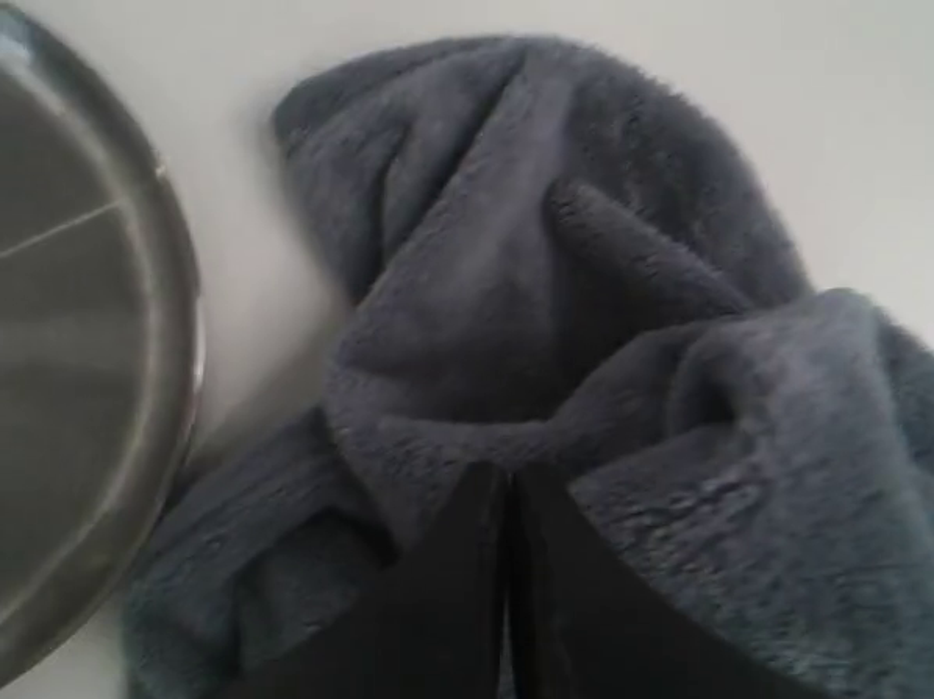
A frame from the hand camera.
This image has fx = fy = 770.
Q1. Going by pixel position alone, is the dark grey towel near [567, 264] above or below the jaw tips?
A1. Above.

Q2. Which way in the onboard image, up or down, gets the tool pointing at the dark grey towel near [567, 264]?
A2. Up.

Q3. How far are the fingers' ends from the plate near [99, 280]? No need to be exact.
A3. 191mm.

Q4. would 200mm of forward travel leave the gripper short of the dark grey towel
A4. No.

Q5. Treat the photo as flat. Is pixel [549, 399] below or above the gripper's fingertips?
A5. Above.

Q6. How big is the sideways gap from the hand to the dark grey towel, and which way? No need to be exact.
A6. Right: 22mm.

